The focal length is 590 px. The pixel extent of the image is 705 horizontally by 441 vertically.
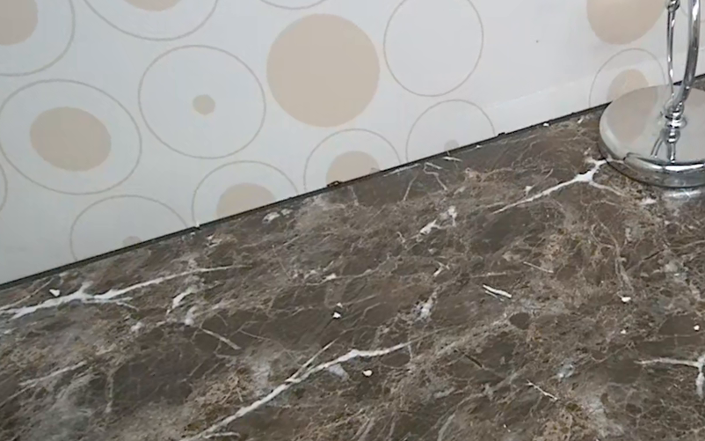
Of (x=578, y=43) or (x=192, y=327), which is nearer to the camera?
(x=192, y=327)

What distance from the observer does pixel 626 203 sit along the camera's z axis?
500 millimetres

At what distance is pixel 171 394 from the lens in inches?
18.86

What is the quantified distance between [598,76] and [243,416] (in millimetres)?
497

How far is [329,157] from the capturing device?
64.2cm

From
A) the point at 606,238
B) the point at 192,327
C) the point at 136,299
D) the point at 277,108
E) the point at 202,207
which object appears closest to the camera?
the point at 606,238

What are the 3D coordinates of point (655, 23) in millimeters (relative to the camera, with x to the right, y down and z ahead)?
(344, -212, 616)

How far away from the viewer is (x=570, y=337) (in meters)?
0.416

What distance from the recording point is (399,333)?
18.24 inches

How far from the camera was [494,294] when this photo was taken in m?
0.465

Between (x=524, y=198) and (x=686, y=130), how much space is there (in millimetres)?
176

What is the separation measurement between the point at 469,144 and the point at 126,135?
32.4cm

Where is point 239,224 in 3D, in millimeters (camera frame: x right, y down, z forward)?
(-99, 5, 608)

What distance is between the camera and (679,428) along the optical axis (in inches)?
13.54

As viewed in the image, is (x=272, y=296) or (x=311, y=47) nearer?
(x=272, y=296)

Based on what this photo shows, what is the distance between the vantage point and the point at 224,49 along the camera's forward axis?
1.869 feet

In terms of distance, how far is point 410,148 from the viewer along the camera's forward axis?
653 mm

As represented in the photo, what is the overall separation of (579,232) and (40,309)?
1.540 feet

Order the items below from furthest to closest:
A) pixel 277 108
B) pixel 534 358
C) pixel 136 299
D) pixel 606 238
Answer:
pixel 277 108 → pixel 136 299 → pixel 606 238 → pixel 534 358

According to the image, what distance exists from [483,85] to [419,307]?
10.48 inches

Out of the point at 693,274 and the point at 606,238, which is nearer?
the point at 693,274

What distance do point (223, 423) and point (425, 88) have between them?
35.4 centimetres

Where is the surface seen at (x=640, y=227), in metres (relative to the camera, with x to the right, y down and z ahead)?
(0.252, 0.006, 0.475)
